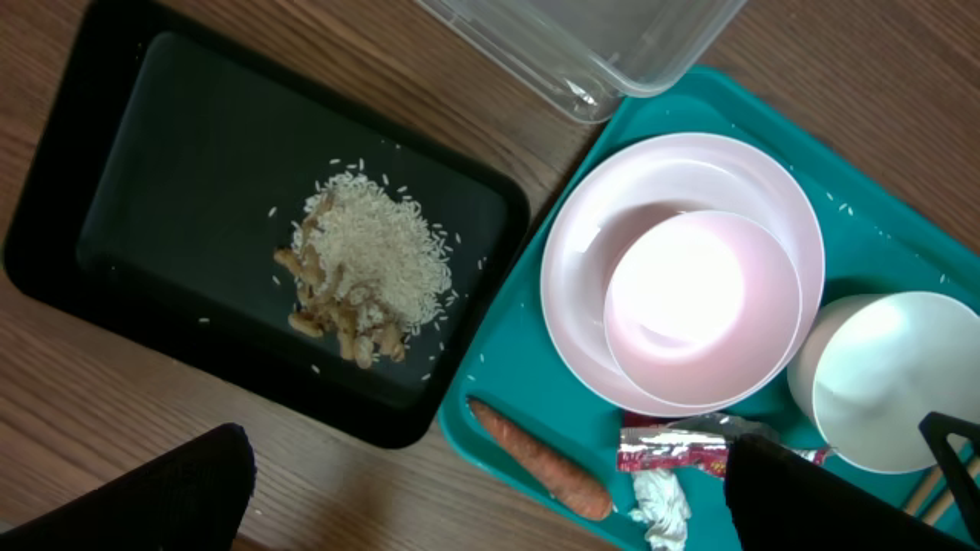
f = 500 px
What's the approach distance from the fingertips to the plate seen at (682,173)? (in cm)

Roughly 24.4 cm ahead of the tips.

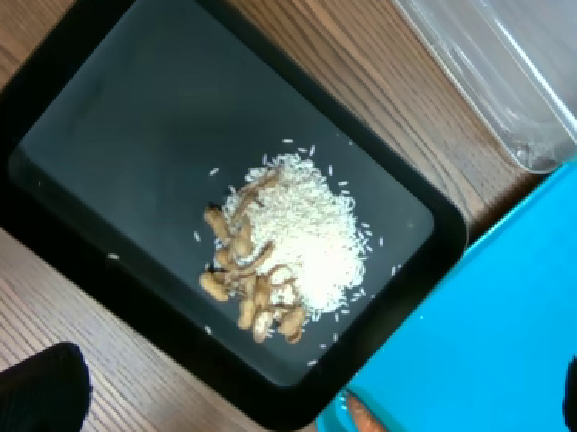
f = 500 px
What's the approach distance from the fingertips to the black tray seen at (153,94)? (in cm)

Roughly 24.8 cm ahead of the tips.

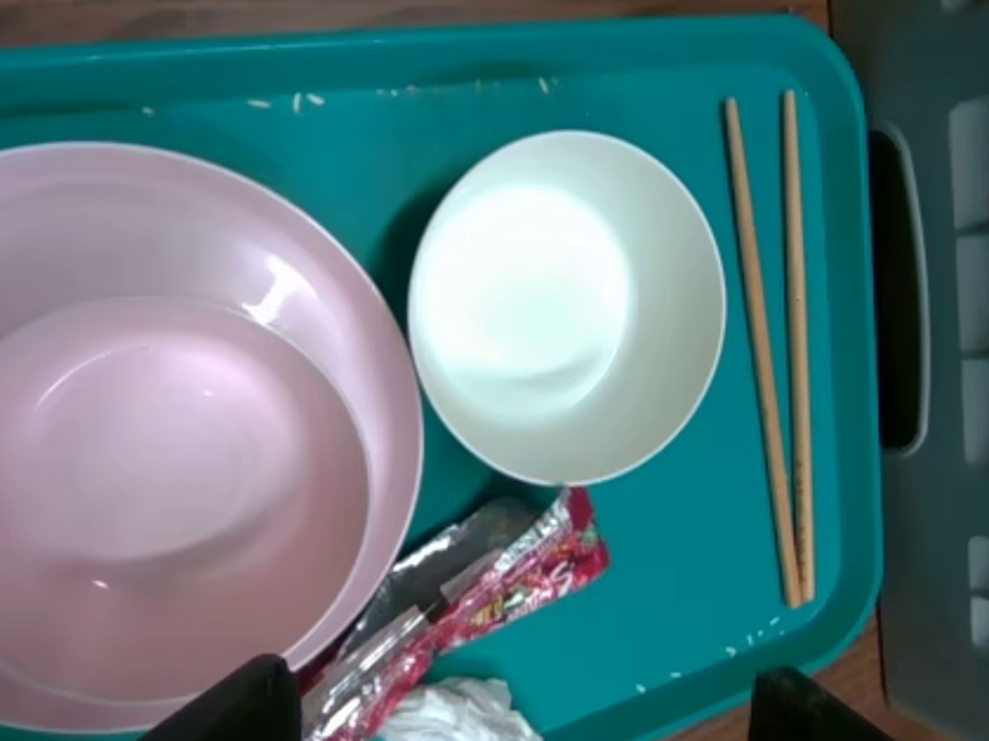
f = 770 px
What's the approach distance from the fingertips to the white bowl seen at (568,271)? (in cm)

Roughly 23.0 cm ahead of the tips.

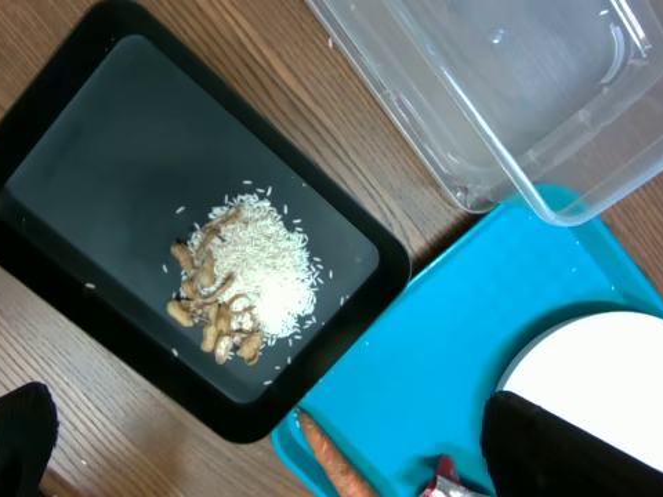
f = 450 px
What's the approach distance from the fingertips to the black tray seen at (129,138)? (in cm)

Roughly 25.1 cm ahead of the tips.

